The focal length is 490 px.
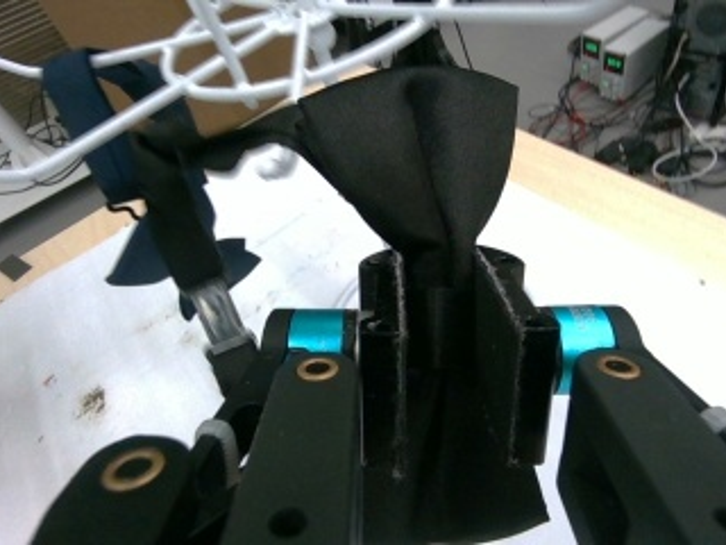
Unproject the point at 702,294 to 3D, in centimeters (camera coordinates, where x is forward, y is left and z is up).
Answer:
(27.8, -19.9, -1.3)

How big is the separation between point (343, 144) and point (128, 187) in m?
0.143

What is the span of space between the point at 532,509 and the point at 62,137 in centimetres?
230.7

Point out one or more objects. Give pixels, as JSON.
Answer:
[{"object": "navy bow tie", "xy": [137, 257]}, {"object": "black bow tie", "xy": [416, 148]}]

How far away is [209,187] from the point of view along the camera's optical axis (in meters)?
0.486

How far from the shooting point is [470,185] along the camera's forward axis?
8.8 centimetres

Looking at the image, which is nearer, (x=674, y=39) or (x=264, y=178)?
(x=264, y=178)

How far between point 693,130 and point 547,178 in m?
1.152

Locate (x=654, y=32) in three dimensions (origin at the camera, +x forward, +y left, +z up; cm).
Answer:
(134.3, -82.4, 67.7)

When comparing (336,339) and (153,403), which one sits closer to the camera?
(336,339)

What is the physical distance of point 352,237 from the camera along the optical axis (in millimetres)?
387

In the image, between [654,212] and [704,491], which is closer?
[704,491]

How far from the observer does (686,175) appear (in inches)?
46.41

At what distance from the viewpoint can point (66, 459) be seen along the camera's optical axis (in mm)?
321

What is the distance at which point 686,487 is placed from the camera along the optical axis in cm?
4.6

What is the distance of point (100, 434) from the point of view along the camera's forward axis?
0.327 meters

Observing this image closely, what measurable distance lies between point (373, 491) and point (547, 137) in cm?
154.8

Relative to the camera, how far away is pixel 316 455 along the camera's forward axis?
0.051 meters
